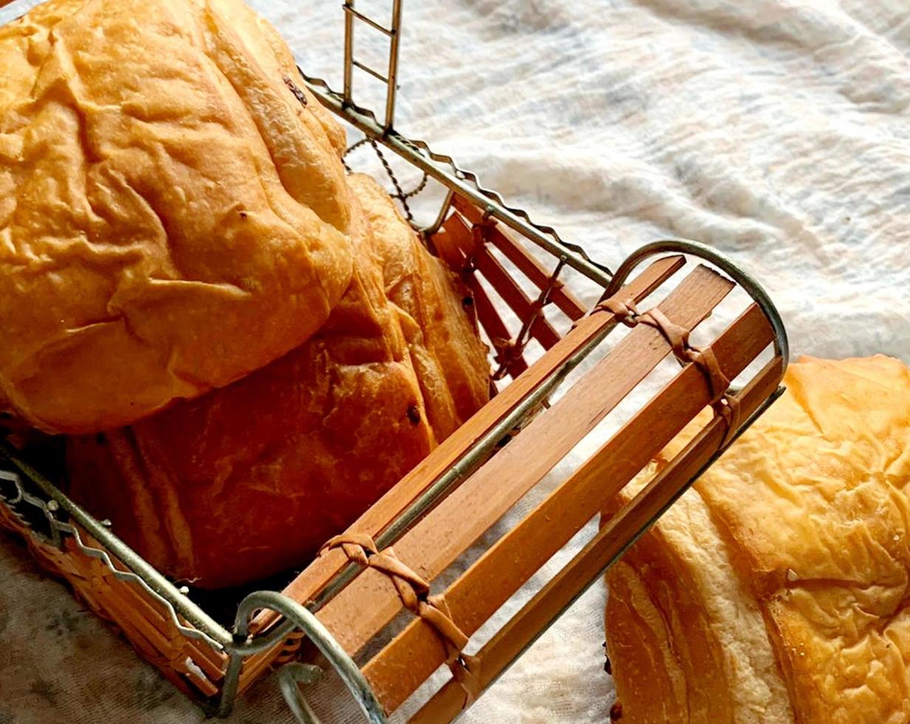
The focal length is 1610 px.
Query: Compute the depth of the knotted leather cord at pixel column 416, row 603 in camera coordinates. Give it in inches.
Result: Estimated at 13.5 inches.
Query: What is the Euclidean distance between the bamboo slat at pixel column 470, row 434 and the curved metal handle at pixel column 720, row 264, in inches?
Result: It comes to 3.0 inches.
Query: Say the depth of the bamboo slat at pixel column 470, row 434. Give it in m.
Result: I'd say 0.388 meters.
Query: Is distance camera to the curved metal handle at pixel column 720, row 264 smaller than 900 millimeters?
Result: yes
